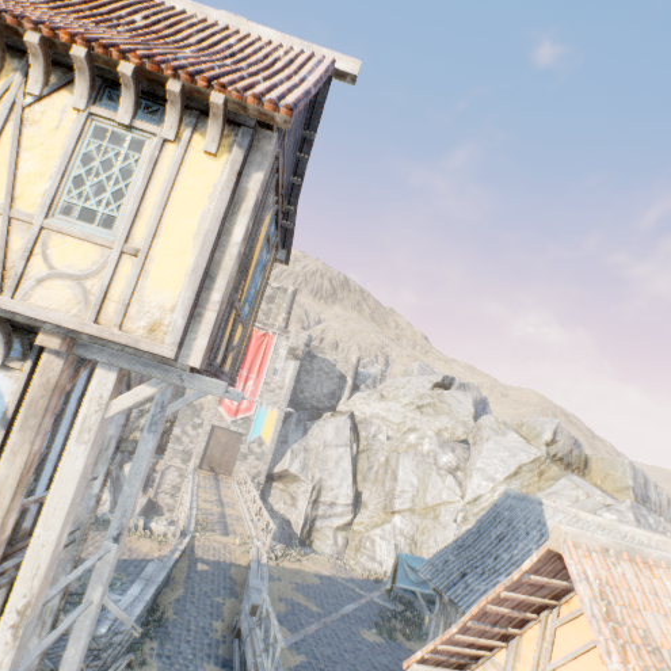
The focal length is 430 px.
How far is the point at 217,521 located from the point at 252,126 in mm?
22835

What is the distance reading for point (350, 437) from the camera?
41309 millimetres

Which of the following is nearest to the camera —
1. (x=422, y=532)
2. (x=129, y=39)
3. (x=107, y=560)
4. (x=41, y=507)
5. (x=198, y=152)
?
(x=198, y=152)

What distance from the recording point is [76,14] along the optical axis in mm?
6113

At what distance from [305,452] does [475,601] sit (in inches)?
1227

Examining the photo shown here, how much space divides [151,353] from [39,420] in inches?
60.8

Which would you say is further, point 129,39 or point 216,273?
point 129,39

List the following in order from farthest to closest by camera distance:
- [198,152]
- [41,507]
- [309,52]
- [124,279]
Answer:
[309,52] → [41,507] → [198,152] → [124,279]

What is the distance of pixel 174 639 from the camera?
13421mm

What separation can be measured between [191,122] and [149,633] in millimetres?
15018

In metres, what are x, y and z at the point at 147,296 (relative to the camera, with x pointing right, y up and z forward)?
(-2.09, 0.42, 4.77)

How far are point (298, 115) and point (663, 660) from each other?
28.2 ft

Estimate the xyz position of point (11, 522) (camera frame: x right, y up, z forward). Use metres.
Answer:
(-3.65, -2.11, 4.69)

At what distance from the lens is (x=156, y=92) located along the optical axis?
5.15 meters

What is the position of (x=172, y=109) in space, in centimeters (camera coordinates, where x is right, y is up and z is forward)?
(-185, 255, 501)

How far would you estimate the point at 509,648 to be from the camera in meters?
6.34

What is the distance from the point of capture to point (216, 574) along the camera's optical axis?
17.7 meters

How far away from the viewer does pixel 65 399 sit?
5.92 meters

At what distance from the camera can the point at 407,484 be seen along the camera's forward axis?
1405 inches

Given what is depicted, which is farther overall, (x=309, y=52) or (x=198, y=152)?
(x=309, y=52)

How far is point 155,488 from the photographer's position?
35.8 metres

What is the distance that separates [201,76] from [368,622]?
18.2 metres

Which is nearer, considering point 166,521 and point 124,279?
point 124,279
